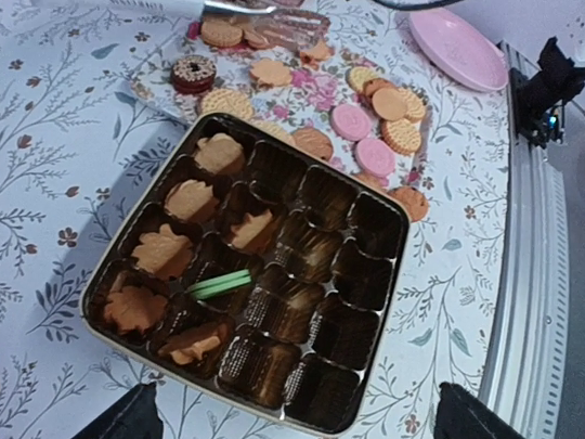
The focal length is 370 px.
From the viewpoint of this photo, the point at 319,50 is 39cm away.
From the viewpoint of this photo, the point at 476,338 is 32cm away.
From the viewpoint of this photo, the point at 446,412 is 8cm away.
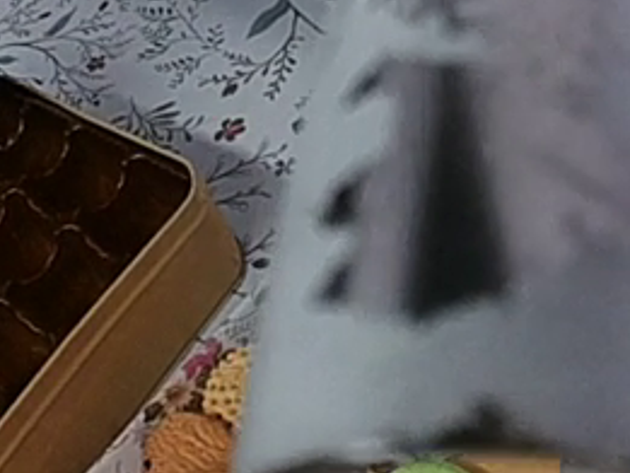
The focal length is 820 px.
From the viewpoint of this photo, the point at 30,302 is 32cm away.
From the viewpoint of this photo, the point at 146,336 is 32cm away.
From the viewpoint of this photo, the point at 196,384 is 32cm away.
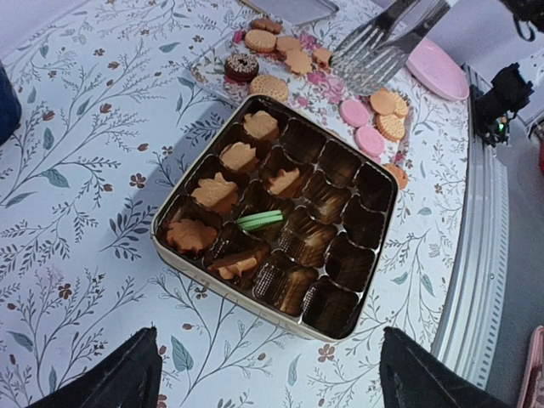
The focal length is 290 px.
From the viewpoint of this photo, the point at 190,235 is 23cm away.
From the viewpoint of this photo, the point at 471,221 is 38cm away.
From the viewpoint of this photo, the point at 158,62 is 33cm away.
